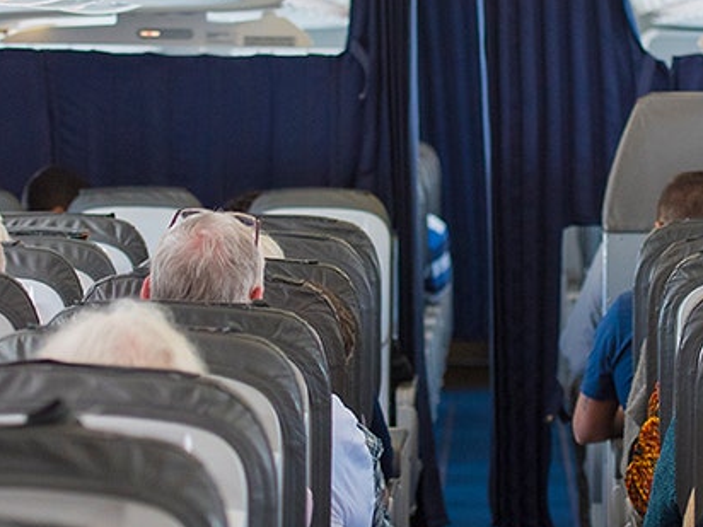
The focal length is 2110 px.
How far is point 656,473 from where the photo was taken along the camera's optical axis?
19.5 feet

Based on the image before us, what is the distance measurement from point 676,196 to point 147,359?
530cm

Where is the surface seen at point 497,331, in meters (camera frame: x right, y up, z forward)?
(0.74, -0.35, 10.63)

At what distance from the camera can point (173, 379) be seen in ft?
12.5

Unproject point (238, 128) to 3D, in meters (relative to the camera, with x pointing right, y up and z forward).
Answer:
(-0.73, 0.87, 13.67)

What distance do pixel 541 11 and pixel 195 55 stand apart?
3.70 m

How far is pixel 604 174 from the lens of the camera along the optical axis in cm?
1087

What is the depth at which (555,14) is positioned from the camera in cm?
1062

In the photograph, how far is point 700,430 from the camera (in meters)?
5.10

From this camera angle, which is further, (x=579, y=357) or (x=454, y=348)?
(x=454, y=348)

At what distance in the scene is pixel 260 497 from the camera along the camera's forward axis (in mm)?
3704

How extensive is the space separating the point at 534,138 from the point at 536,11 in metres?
0.64

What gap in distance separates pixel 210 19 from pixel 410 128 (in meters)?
3.01

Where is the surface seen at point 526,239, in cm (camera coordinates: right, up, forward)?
(90, 12, 1077)

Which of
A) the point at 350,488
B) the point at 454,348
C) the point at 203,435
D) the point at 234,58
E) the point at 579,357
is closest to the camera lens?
the point at 203,435

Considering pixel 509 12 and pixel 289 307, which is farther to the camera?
pixel 509 12

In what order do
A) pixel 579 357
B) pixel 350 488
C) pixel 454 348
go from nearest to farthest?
pixel 350 488
pixel 579 357
pixel 454 348

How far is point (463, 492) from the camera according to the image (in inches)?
462

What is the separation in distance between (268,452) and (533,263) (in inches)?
279

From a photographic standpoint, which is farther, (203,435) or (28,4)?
(28,4)

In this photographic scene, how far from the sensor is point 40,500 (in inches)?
125

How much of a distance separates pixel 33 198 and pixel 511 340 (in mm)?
3425

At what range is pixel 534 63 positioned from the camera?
35.0 ft
